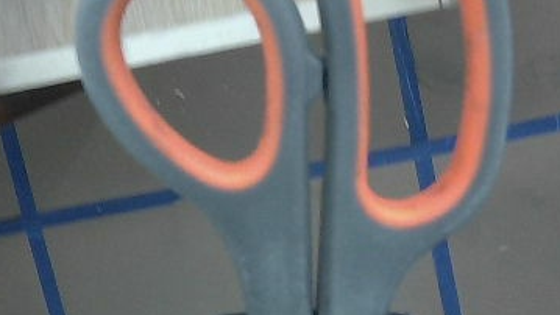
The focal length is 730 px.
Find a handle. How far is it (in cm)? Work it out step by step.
Location: (376, 234)
Edges: (328, 119), (508, 113)
Size in pixels = √((508 - 328)² + (119 - 113)²) = 180 px
Actual size ≈ 3.4 cm
Distance from the camera = focal length · actual size / size in pixels = 730 · 3.4 / 180 = 13.8 cm
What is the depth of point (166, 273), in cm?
44.2
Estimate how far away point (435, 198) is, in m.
0.142
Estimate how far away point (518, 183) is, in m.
0.416
